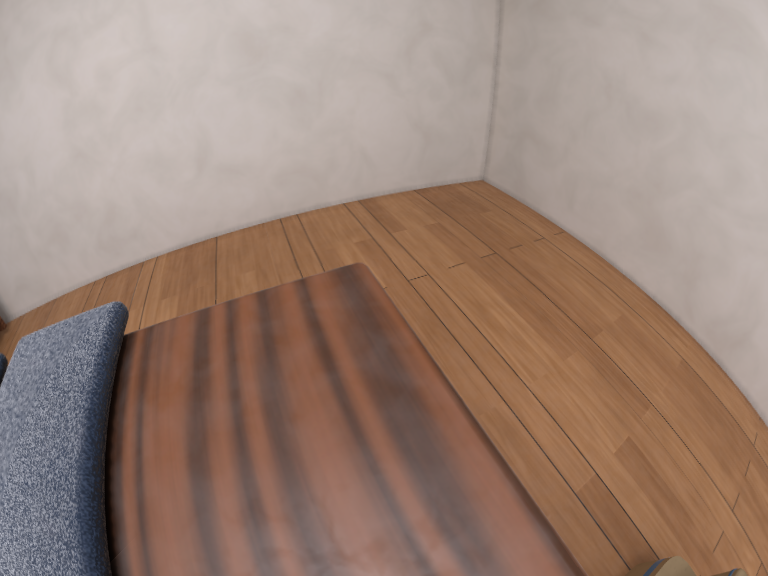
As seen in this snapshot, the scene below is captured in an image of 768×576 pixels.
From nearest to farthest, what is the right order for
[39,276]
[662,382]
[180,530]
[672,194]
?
[180,530] → [662,382] → [672,194] → [39,276]

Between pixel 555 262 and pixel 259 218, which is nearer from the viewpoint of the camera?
pixel 555 262

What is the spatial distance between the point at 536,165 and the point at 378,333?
2495 mm

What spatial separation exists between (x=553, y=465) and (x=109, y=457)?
122.0 centimetres

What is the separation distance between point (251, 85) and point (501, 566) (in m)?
2.238

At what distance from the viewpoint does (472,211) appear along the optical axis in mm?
2291

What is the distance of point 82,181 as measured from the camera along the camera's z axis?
1.257 m

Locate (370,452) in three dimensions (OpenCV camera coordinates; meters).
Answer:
(-0.011, 0.128, 0.213)

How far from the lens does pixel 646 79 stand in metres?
1.032

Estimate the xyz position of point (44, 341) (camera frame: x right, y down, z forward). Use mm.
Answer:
(-464, 73, 223)

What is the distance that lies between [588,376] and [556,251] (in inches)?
40.91

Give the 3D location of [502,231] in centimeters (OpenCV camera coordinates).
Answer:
(85.8, -40.9, 206.7)

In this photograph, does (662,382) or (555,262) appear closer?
(662,382)

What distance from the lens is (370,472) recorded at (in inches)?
7.90

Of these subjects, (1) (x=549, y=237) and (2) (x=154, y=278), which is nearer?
(2) (x=154, y=278)

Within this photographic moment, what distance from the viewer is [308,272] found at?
170.5 centimetres

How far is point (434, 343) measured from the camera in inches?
52.04

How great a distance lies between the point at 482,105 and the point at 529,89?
0.497 m

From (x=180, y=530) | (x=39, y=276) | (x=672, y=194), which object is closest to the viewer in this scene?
(x=180, y=530)

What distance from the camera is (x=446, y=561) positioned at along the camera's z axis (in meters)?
0.146

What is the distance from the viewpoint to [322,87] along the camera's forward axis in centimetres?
173.3

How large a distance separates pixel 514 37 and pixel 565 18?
54.4 centimetres

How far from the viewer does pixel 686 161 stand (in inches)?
40.39
